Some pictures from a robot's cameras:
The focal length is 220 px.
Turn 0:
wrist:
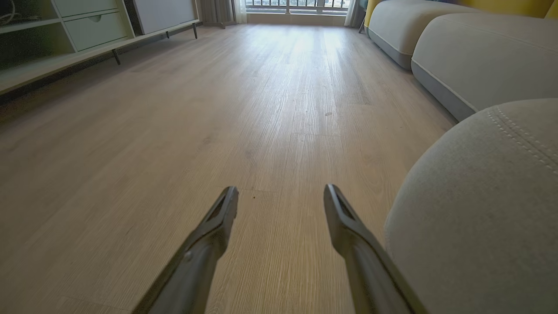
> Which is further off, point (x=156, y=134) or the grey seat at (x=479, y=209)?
point (x=156, y=134)
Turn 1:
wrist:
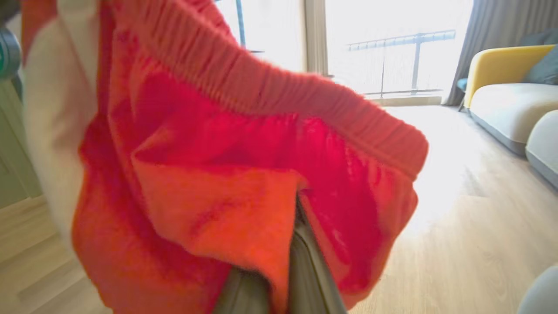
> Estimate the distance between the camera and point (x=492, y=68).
195.2 cm
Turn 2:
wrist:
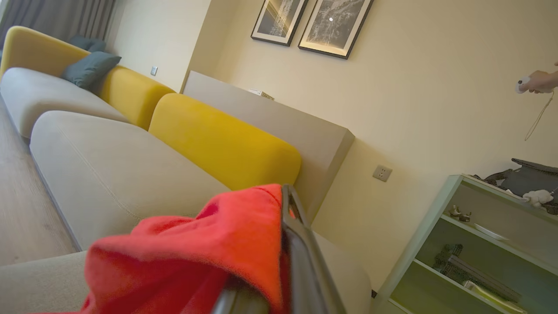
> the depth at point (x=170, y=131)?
139.1 cm
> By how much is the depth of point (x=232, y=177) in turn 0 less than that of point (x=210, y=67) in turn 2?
143.8 cm
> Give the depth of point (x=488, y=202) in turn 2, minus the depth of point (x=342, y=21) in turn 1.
-220.6 cm
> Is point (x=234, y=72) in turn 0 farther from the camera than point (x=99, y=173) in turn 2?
yes
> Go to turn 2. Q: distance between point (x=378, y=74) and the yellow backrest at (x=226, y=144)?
108.3 cm
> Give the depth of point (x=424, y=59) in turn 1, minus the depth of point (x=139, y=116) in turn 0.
215.5 cm
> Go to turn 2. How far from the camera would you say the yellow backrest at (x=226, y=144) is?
115.0 cm
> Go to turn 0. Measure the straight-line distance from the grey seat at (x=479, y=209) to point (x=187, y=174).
62.7 cm
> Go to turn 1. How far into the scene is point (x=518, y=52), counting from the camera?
179.2 cm
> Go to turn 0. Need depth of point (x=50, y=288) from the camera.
38.4 cm
